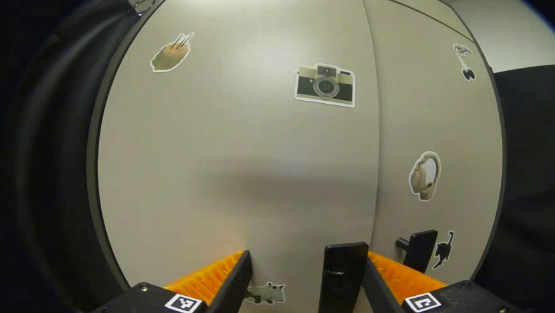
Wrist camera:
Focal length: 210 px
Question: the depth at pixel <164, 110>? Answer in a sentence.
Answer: The range from the camera to pixel <164, 110> is 15 cm.

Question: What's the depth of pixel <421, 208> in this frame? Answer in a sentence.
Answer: Relative to the camera, pixel <421, 208> sits at a depth of 15 cm.

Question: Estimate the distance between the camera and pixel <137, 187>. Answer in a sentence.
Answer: The image puts pixel <137, 187> at a depth of 14 cm.

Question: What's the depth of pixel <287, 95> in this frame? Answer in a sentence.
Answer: Pixel <287, 95> sits 15 cm from the camera.

